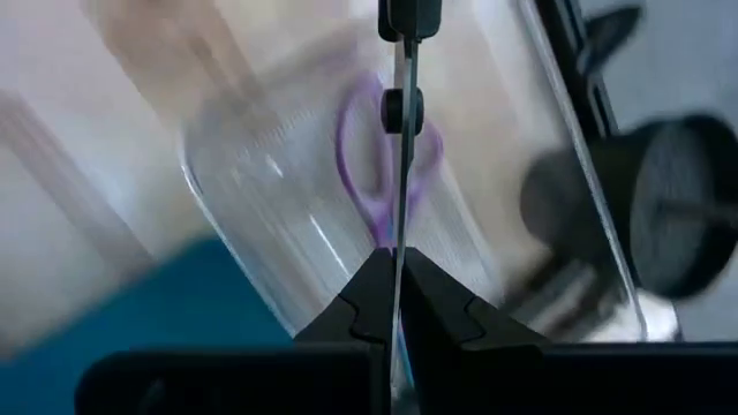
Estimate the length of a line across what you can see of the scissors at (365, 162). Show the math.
Actual size ≈ 9.5 cm
Edge pixels: (365, 74), (365, 221)
Size in the image = 221 − 74 = 147 px
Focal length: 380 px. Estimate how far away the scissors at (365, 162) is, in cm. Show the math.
Distance from the camera = focal length × actual size / size in the image = 380 × 9.5 / 147 = 24.6 cm
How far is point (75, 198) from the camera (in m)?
0.190
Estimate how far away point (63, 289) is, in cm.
19.2
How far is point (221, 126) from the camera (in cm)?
21.3
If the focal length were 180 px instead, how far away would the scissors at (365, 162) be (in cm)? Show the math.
Distance from the camera = focal length × actual size / size in the image = 180 × 9.5 / 147 = 11.6 cm
